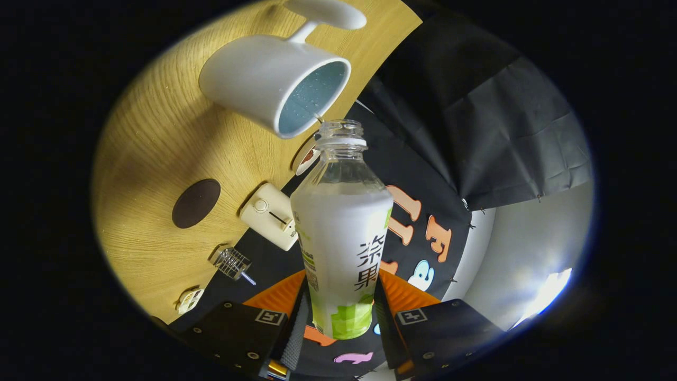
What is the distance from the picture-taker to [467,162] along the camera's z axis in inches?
34.32

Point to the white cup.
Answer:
(264,79)

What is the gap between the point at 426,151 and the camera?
96.4 centimetres

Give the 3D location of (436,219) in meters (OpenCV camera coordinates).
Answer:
(0.577, 0.154, 0.947)

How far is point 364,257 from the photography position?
8.7 centimetres

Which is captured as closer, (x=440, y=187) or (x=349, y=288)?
(x=349, y=288)

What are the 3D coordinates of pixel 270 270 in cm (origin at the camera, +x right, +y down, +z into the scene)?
(-25.9, 30.2, 53.4)

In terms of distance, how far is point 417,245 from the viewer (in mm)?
827

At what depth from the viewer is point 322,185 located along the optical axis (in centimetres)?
8.4

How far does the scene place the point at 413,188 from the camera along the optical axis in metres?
0.907

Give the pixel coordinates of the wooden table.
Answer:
(158, 137)

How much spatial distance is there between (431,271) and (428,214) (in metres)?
0.397

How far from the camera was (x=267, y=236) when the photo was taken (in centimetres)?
38.1

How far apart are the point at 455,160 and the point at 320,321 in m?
1.156

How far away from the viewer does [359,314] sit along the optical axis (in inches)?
4.02

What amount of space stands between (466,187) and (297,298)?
1.343 metres

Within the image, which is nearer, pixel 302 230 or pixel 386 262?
pixel 302 230

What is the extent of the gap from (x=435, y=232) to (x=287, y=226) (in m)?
0.887

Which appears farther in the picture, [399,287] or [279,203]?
[279,203]
